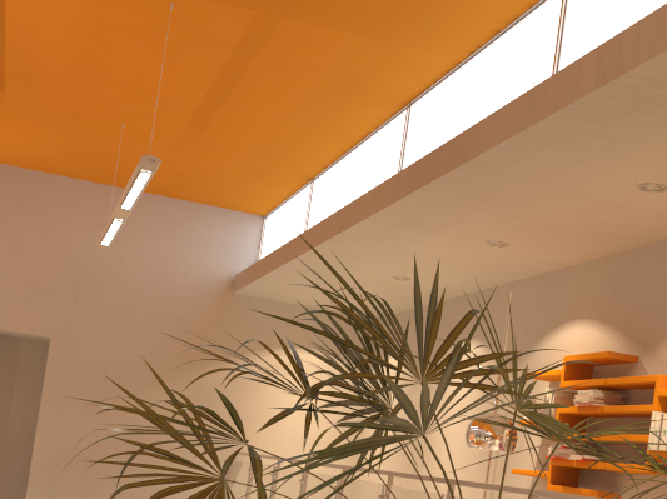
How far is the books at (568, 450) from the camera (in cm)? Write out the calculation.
Opposite edges: (553, 450), (587, 452)
Actual span ≈ 22.5 cm
Span in the image = √((587 − 553)² + (452 − 450)²) = 34 px
Focal length ≈ 1110 px
Distance = focal length × actual span ÷ span in the image = 1110 × 22.5 ÷ 34 = 734.6 cm
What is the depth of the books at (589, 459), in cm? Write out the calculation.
Opposite edges: (568, 460), (605, 460)
Actual span ≈ 24.0 cm
Span in the image = 605 − 568 = 37 px
Distance = focal length × actual span ÷ span in the image = 1110 × 24.0 ÷ 37 = 720.0 cm
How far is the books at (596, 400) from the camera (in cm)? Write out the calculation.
Opposite edges: (574, 398), (624, 398)
Actual span ≈ 32.6 cm
Span in the image = 624 − 574 = 50 px
Distance = focal length × actual span ÷ span in the image = 1110 × 32.6 ÷ 50 = 723.7 cm
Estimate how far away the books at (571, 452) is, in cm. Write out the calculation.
Opposite edges: (552, 451), (595, 457)
Actual span ≈ 29.4 cm
Span in the image = √((595 − 552)² + (457 − 451)²) = 43 px
Distance = focal length × actual span ÷ span in the image = 1110 × 29.4 ÷ 43 = 758.9 cm
